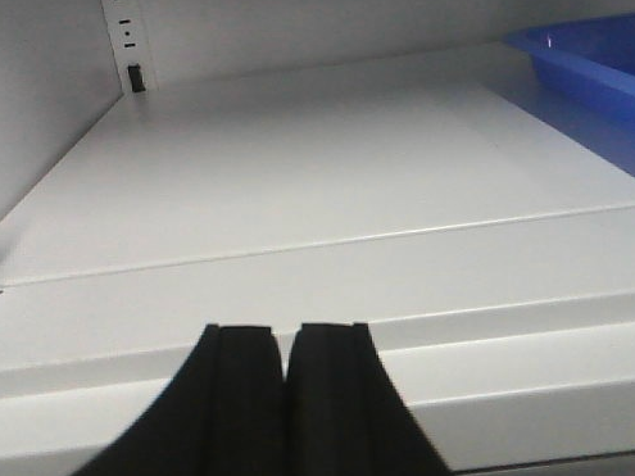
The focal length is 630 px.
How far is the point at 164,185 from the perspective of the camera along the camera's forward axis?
1.034ft

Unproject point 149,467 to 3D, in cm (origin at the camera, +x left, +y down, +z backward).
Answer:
(2.0, 2.7, -7.5)

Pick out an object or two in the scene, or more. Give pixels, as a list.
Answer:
- tray (612, 62)

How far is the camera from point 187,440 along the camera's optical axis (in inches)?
3.16

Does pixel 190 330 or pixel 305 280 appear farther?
pixel 305 280

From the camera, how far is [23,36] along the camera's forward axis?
0.343 meters

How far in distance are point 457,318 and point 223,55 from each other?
1.384 ft

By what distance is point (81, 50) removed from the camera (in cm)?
44.4

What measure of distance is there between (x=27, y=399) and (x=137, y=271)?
0.209 ft

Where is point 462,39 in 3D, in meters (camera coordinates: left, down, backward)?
(-0.128, -0.177, -0.558)

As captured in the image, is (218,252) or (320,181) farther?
(320,181)

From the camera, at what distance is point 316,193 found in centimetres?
28.3

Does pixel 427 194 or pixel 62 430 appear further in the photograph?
pixel 427 194

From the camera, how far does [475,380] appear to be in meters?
0.169

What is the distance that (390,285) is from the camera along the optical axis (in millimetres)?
204

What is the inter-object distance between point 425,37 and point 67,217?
38.0 centimetres

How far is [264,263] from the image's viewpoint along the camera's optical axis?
8.91 inches

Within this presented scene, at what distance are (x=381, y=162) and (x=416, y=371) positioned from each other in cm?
15.4
